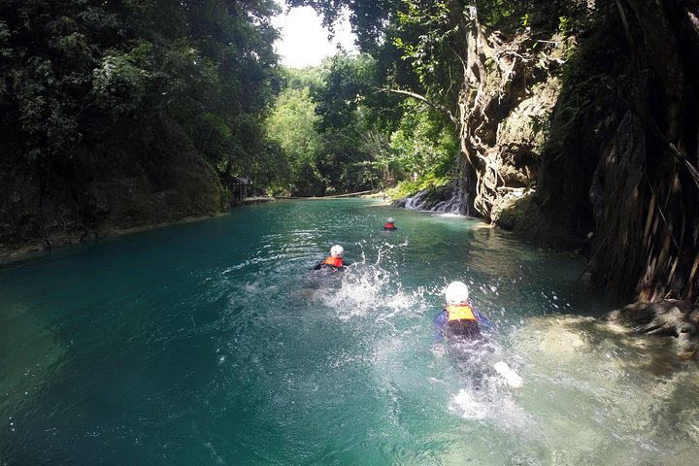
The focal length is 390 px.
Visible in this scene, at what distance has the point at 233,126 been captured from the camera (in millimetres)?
29359

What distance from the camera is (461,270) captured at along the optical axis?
9.81 metres

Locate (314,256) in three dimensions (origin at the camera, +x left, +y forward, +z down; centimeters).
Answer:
(107, 1182, 72)

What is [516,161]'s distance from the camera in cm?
1540

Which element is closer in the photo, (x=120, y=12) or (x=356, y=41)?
(x=120, y=12)

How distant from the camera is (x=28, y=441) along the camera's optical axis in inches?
149

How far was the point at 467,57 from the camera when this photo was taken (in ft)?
60.1

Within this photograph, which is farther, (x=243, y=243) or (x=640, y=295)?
(x=243, y=243)

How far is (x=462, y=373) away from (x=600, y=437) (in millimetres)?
1518

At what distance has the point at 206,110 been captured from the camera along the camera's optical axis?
2500cm

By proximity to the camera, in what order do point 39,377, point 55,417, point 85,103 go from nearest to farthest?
point 55,417 → point 39,377 → point 85,103

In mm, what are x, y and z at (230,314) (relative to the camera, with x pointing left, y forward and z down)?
(2199, 7262, 1499)

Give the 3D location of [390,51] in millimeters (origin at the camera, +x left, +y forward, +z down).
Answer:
(-2602, 24766, -11416)

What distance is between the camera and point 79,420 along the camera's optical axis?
13.4ft

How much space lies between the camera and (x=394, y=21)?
22.9m

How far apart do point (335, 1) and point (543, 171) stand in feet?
60.9

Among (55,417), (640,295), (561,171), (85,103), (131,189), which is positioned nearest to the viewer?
(55,417)

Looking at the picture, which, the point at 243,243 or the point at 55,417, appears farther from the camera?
the point at 243,243

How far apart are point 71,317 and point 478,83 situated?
16.8 meters

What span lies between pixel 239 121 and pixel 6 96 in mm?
17228

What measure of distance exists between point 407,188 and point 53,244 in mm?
26532

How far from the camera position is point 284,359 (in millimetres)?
5355

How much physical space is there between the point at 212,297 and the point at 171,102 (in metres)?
13.0
